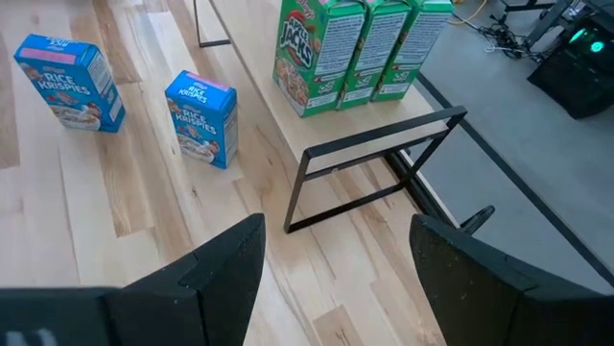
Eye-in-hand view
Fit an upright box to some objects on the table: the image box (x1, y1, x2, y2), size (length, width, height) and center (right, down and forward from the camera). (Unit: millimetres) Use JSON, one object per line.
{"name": "blue cereal box", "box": [166, 70, 238, 168], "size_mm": [78, 41, 123], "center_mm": [-131, -58, 411]}

